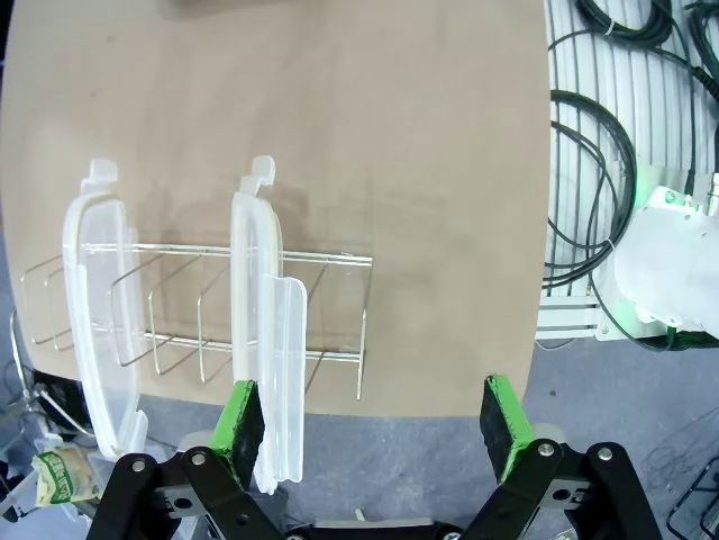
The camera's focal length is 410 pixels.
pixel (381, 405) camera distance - 37.8 centimeters
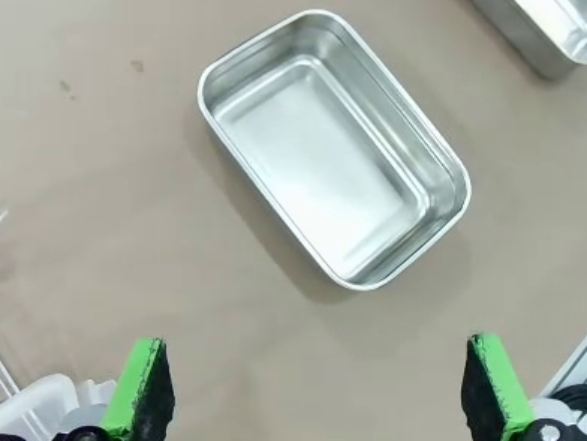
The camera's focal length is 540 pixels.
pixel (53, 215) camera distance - 36.0 centimeters
